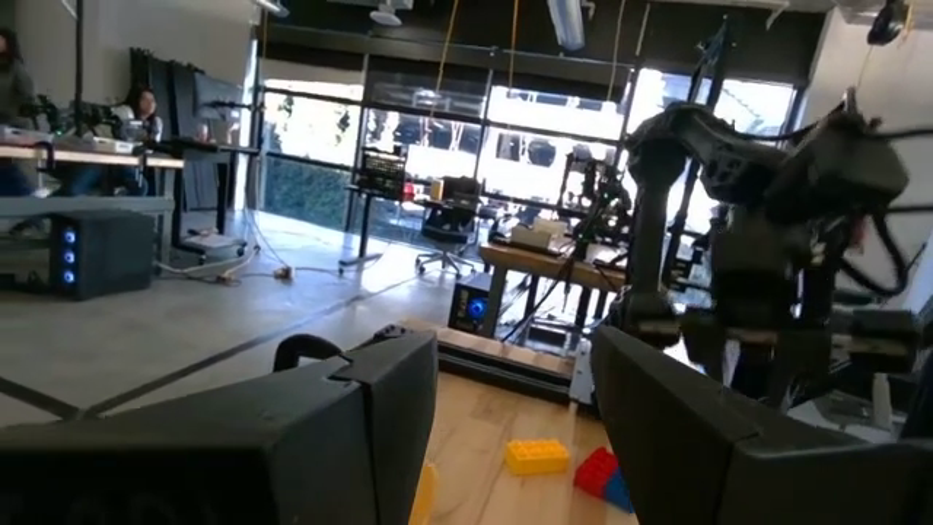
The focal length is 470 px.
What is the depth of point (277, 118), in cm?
487.9
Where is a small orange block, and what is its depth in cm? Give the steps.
Pixel: (540, 457)
Endpoints: (506, 457), (569, 457)
Apparent size = 569 - 506 = 63 px
Physical size ≈ 6.9 cm
Distance from the camera = focal length × physical size / apparent size = 470 × 6.9 / 63 = 51.5 cm
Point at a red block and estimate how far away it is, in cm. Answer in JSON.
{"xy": [598, 467], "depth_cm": 50.0}
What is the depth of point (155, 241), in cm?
303.1
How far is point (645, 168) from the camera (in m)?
0.658
